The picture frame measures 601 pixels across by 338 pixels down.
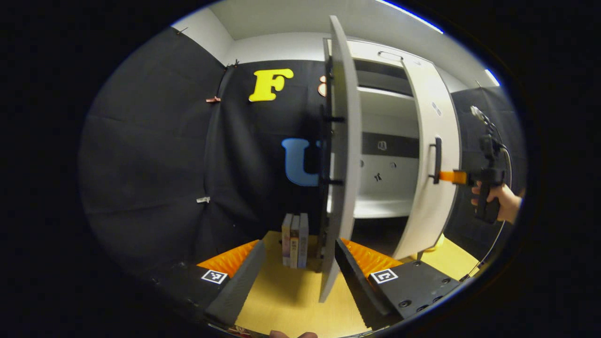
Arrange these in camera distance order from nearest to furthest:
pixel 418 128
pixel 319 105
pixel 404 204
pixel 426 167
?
pixel 426 167 → pixel 404 204 → pixel 418 128 → pixel 319 105

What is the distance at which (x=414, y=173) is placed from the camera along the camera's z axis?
62.5 centimetres

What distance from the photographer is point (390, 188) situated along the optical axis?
2.127 feet

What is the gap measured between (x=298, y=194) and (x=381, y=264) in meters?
0.783

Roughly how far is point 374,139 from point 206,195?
992mm

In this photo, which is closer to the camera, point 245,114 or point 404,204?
point 404,204

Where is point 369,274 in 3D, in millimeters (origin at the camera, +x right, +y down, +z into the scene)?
(45, 76, 67)

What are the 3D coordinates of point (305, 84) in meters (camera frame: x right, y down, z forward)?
(0.039, -0.620, 0.801)

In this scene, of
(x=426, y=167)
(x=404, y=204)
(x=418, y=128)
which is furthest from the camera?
(x=418, y=128)

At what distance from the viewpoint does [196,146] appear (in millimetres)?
680

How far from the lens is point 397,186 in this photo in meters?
0.643

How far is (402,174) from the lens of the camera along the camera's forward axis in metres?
0.634

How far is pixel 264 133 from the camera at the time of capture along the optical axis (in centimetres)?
83.2

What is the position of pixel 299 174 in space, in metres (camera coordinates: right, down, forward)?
(-0.002, 0.022, 0.841)

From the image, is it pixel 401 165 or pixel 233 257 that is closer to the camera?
pixel 233 257

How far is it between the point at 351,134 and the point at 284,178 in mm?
713

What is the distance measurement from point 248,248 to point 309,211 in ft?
2.537

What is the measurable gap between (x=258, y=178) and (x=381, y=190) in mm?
679

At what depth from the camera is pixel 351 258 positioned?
0.316 feet

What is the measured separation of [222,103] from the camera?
2.586 feet

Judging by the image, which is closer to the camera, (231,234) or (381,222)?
(381,222)

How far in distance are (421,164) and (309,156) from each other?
1.914ft

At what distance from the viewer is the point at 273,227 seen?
89.3 centimetres
